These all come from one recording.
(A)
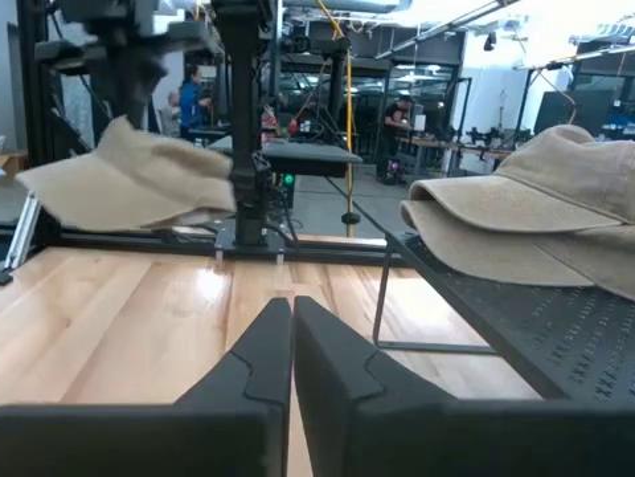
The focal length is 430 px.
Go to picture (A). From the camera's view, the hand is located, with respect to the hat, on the left.
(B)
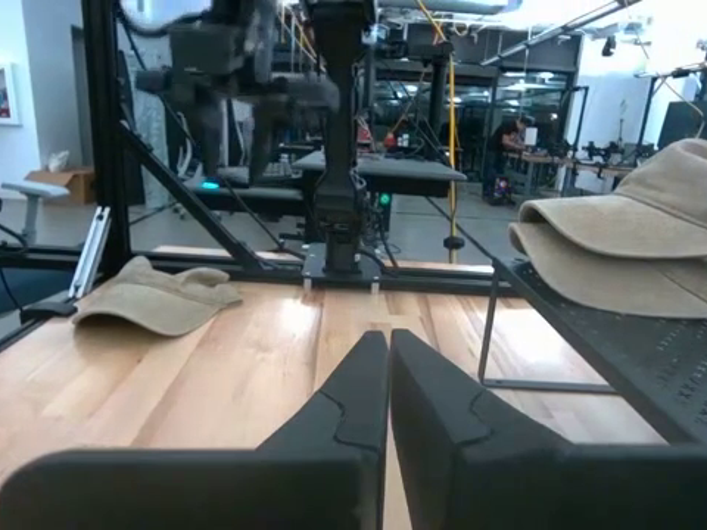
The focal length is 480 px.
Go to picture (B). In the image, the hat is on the right.
